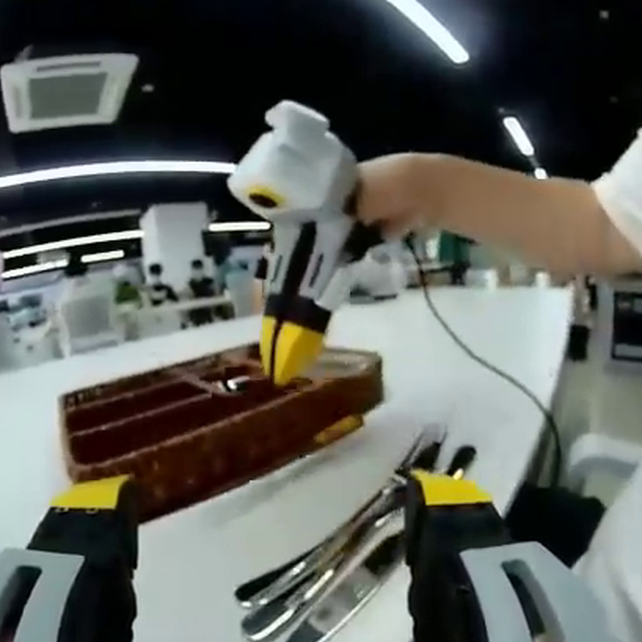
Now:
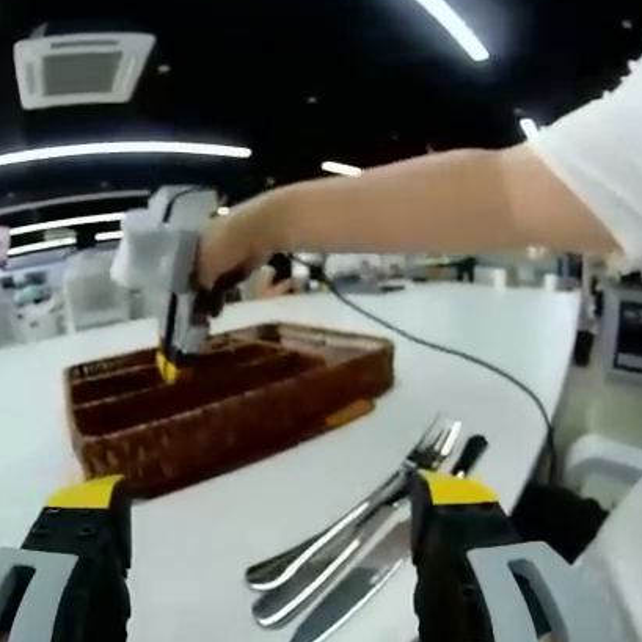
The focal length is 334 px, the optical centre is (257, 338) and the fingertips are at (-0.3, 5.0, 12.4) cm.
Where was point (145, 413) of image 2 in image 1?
[136, 440]
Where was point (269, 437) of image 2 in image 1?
[257, 458]
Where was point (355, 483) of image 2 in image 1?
[343, 500]
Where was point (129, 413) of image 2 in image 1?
[121, 440]
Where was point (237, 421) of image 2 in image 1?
[226, 444]
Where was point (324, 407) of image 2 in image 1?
[312, 426]
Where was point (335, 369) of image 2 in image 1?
[323, 387]
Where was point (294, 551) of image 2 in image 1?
[283, 569]
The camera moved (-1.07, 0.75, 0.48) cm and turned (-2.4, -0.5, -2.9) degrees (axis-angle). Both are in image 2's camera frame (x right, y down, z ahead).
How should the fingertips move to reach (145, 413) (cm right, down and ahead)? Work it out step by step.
Same point in image 1: (136, 440)
Lens distortion: too large to triangulate
Depth by eye ≈ 29.5 cm
Right of the camera ≈ -10.5 cm
Down from the camera ≈ 7.0 cm
From the fingertips = (right, down, depth) − fingertips = (-10.5, 7.0, 29.5) − (-0.3, 5.0, 12.4) = (-10.2, 2.0, 17.1) cm
Is that point where the fingertips would close? no
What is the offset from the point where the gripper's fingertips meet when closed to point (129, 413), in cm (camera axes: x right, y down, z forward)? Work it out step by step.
Same point in image 1: (121, 440)
Lens distortion: too large to triangulate
Depth by eye ≈ 28.6 cm
Right of the camera ≈ -11.8 cm
Down from the camera ≈ 6.9 cm
From the fingertips = (right, down, depth) − fingertips = (-11.8, 6.9, 28.6) − (-0.3, 5.0, 12.4) = (-11.5, 1.9, 16.2) cm
Is that point where the fingertips would close? no
